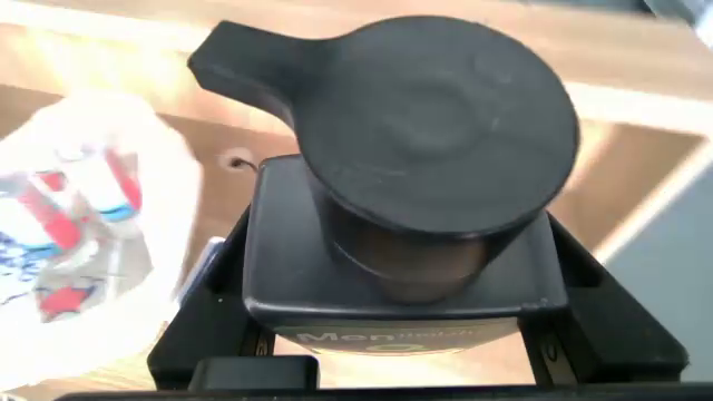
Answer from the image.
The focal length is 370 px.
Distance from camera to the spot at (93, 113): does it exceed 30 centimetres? yes
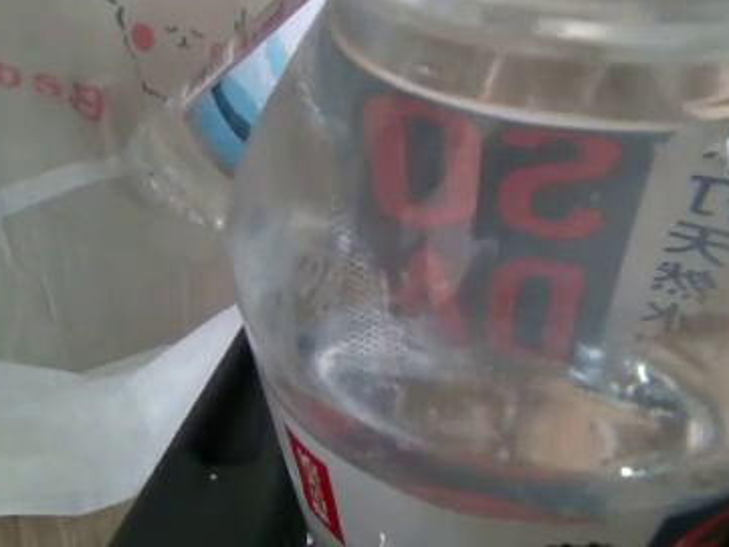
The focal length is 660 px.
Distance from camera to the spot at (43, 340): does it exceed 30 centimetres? no
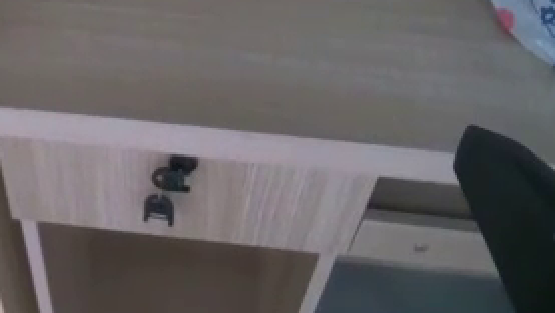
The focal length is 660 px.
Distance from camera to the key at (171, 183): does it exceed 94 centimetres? no
